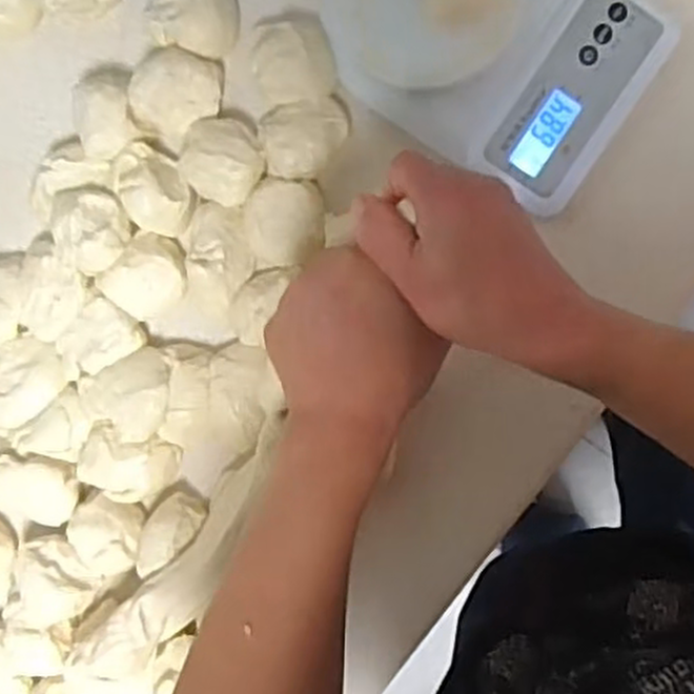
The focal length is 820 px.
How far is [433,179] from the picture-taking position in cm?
37.8

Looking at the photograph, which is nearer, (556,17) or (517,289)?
(517,289)

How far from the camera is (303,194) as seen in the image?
0.54 m

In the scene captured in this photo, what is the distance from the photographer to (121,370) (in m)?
0.56

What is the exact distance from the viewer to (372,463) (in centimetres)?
36.3

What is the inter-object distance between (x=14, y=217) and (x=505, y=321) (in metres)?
0.45

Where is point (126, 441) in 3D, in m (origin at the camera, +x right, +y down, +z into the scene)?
(-0.145, 0.065, 0.551)

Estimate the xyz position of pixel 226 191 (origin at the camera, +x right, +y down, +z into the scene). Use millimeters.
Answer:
(-77, -99, 557)

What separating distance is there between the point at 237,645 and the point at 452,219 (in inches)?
7.98

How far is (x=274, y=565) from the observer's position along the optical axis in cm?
34.1

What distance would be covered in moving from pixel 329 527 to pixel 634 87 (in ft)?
1.11

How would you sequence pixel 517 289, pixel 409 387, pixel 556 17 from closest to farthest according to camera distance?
pixel 517 289
pixel 409 387
pixel 556 17

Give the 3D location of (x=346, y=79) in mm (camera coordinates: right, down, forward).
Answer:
(2, -169, 545)

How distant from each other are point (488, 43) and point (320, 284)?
0.22 meters

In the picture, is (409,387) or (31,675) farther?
(31,675)

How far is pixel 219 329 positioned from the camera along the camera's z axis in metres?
0.56

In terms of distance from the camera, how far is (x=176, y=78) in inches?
21.58

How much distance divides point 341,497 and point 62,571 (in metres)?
0.29

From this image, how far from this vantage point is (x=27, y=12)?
0.59 meters

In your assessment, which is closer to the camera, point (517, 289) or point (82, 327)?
point (517, 289)

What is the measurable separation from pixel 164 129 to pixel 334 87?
4.58 inches

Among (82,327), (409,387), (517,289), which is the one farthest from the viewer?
(82,327)

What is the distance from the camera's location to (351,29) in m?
0.54
